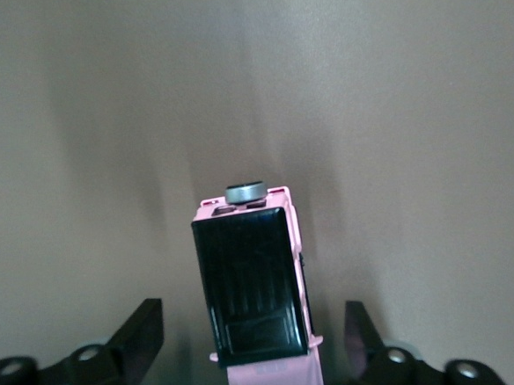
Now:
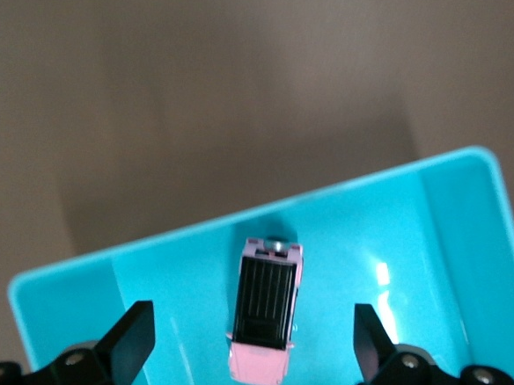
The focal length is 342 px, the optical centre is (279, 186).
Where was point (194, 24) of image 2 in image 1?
[61, 160]
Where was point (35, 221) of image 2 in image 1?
out of view
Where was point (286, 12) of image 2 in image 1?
[201, 146]
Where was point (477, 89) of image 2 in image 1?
[485, 263]
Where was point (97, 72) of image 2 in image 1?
out of view
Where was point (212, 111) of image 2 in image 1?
[93, 292]
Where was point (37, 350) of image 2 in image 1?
out of view
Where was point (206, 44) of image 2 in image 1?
[80, 192]
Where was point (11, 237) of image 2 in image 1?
out of view
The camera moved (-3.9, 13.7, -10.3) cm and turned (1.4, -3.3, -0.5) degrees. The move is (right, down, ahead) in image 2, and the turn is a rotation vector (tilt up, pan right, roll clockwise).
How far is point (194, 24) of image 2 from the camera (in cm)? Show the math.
Same point in image 1: (61, 160)
Lens distortion: small
Corrected for the turn = (61, 160) rotated by (-1.4, 3.3, 0.5) degrees = (88, 167)
Parallax in y = 167 - 24 = 143 px
Pixels from centre = 167 - 186 = -19 px
Depth = (focal length × move down - pixels from centre × move ahead) / parallax = (342 × 13.7 - (-19) × (-10.3)) / 143 = (4685.4 - 195.7) / 143 = 4489.7 / 143 = 31.4 cm
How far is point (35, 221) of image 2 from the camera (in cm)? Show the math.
Same point in image 1: out of view, so can't triangulate
Depth ≈ 32.6 cm
